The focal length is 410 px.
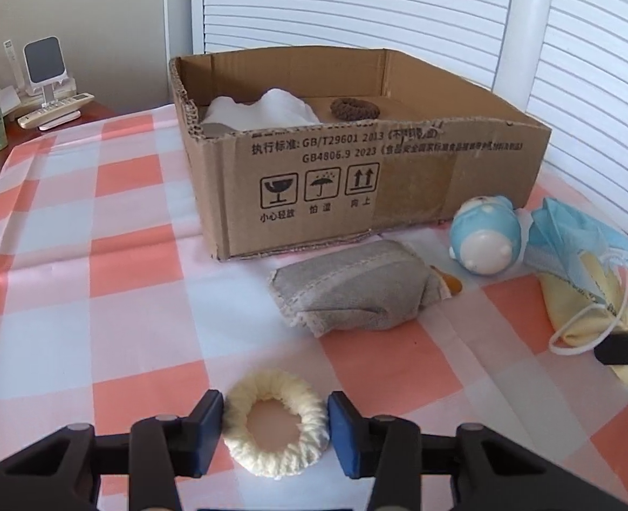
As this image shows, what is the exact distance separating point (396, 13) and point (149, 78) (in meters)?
0.652

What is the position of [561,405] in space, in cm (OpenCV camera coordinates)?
(13.1, 7.2, 17.0)

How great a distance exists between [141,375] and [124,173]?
20.1cm

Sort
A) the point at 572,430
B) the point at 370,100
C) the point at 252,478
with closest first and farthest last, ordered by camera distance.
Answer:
the point at 252,478, the point at 572,430, the point at 370,100

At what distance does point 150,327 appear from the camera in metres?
0.188

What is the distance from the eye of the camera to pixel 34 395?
146mm

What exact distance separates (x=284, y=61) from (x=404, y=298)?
31.9cm

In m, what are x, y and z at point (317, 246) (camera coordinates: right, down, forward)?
(0.002, -0.006, 0.242)

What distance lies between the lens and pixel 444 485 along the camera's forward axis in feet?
0.430

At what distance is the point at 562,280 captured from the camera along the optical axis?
217 mm

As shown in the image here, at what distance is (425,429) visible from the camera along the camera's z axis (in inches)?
6.23

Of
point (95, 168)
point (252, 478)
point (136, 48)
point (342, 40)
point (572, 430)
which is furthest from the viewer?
point (136, 48)

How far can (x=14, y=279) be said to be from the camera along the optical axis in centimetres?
19.6

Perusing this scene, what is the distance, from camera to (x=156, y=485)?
61mm

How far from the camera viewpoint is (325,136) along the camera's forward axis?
19.7 cm

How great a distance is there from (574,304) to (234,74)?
36.7 cm

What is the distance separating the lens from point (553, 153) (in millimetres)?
447

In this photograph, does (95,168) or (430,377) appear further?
(95,168)

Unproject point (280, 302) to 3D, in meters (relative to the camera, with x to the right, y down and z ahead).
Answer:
(-0.017, 0.024, 0.200)

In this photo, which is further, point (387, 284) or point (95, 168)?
point (95, 168)

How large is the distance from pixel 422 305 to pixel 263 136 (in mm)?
113

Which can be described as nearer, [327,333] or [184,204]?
[327,333]

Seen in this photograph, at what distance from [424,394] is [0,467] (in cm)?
16.6
